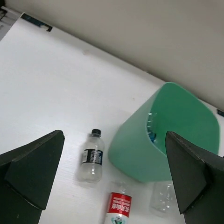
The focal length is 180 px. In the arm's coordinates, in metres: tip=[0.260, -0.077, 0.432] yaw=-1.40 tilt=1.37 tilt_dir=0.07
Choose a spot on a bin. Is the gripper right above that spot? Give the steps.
Bin: at (137, 149)
Spot straight below the gripper: (49, 182)
Error right in the image ≈ 0.165 m
Error up in the image ≈ 0.065 m
Image right, in the arm's axes = (cos(yaw), sin(yaw)) = (cos(-1.40), sin(-1.40)) = (0.170, -0.985)
Image up, in the arm's axes = (-sin(yaw), cos(yaw)) = (0.985, 0.170)
Move = error right · image right + error up · image up = 0.165 · (0.170, -0.985) + 0.065 · (0.985, 0.170) = (0.092, -0.151) m
Goal = tip + move = (0.260, -0.077) + (0.092, -0.151) = (0.352, -0.228) m
Distance to move = √(0.092² + (-0.151)²) = 0.177 m
Lined up (within 0.02 m)? 0.177 ≥ 0.02, so no
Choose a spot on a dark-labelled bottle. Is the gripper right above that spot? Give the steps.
Dark-labelled bottle: at (91, 156)
Spot straight below the gripper: (49, 182)
Error right in the image ≈ 0.096 m
Error up in the image ≈ 0.068 m
Image right, in the arm's axes = (cos(yaw), sin(yaw)) = (cos(-1.40), sin(-1.40)) = (0.170, -0.985)
Image up, in the arm's axes = (-sin(yaw), cos(yaw)) = (0.985, 0.170)
Move = error right · image right + error up · image up = 0.096 · (0.170, -0.985) + 0.068 · (0.985, 0.170) = (0.083, -0.083) m
Goal = tip + move = (0.260, -0.077) + (0.083, -0.083) = (0.343, -0.160) m
Distance to move = √(0.083² + (-0.083)²) = 0.117 m
Lined up (within 0.02 m)? 0.117 ≥ 0.02, so no
